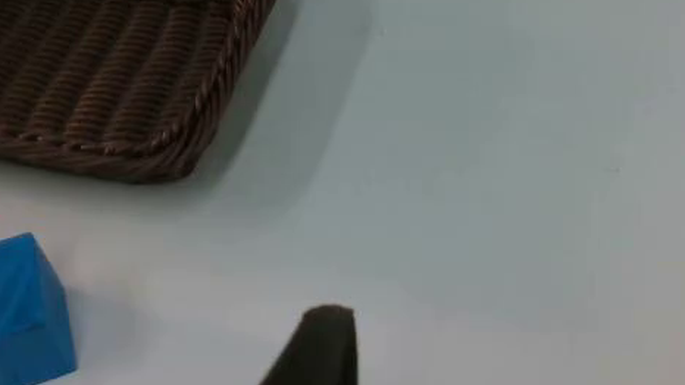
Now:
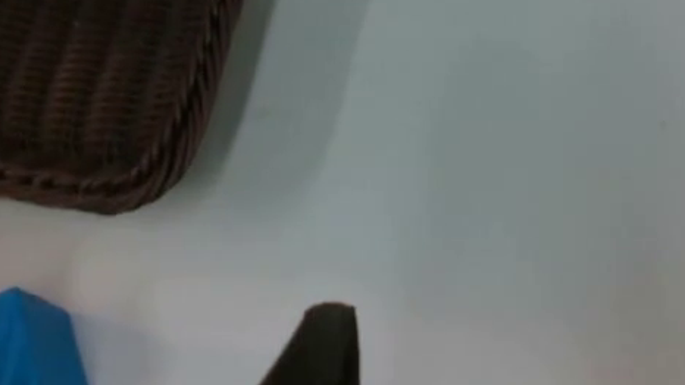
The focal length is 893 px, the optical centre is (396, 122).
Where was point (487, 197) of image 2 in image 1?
[455, 215]
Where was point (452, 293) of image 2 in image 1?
[420, 288]
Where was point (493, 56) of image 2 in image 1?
[464, 110]
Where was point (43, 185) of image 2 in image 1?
[70, 149]
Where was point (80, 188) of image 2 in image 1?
[104, 152]
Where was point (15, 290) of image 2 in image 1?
[29, 235]
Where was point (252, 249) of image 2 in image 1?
[241, 244]
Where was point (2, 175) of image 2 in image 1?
[34, 139]
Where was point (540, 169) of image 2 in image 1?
[502, 196]
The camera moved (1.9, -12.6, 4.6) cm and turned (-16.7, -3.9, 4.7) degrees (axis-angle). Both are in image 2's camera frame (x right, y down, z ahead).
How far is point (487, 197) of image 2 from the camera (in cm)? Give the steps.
Same point in image 1: (455, 215)
Lens distortion: small
Without the rotation = (455, 215) rotated by (16.7, 3.9, -4.7) degrees = (515, -56)
Disparity in y = -56 - 197 = -253 px
Pixels from centre = -56 - 122 = -178 px
Depth = (focal length × move down - pixels from centre × move ahead) / disparity = (893 × (-12.6) - (-178) × 4.6) / (-253) = (-11251.8 - (-818.8)) / (-253) = -10433 / (-253) = 41.2 cm
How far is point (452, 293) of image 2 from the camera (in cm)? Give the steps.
Same point in image 1: (420, 288)
Lens distortion: small
Without the rotation = (420, 288) rotated by (16.7, 3.9, -4.7) degrees = (484, 21)
Disparity in y = 21 - 293 = -272 px
Pixels from centre = 21 - 122 = -101 px
Depth = (focal length × move down - pixels from centre × move ahead) / disparity = (893 × (-12.6) - (-101) × 4.6) / (-272) = (-11251.8 - (-464.6)) / (-272) = -10787.2 / (-272) = 39.7 cm
